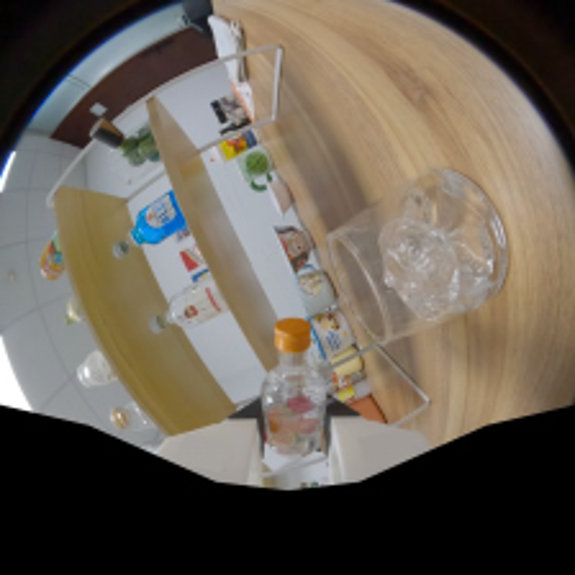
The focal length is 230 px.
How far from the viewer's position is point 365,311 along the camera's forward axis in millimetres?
130

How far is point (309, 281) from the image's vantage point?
0.597m

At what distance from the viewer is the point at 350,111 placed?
0.134 meters

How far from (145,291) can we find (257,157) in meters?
0.452

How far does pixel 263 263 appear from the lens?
6.630 ft

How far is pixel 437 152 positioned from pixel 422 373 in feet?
0.836

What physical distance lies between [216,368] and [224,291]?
2.311m

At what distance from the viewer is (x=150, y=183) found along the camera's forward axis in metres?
0.317

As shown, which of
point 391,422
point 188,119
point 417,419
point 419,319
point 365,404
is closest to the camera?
point 419,319

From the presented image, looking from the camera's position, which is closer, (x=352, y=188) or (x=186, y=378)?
(x=352, y=188)

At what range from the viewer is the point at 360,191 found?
8.03 inches

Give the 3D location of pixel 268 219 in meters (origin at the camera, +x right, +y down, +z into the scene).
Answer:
(-0.174, -0.626, 1.944)

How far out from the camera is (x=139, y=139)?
13.9cm

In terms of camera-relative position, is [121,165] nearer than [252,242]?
Yes

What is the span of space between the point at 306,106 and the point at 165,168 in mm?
171

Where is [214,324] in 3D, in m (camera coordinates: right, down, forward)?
(-0.720, 0.351, 2.106)

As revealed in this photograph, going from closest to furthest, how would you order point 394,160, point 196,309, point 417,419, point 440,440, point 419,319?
point 419,319 → point 394,160 → point 196,309 → point 440,440 → point 417,419

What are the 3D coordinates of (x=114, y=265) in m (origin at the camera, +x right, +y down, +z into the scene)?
(-0.248, -0.034, 0.248)

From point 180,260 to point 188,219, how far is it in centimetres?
203.5

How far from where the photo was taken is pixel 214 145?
31.0 cm

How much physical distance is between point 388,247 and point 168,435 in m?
0.298

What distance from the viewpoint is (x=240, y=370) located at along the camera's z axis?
222.5 cm

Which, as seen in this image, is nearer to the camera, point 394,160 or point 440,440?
point 394,160
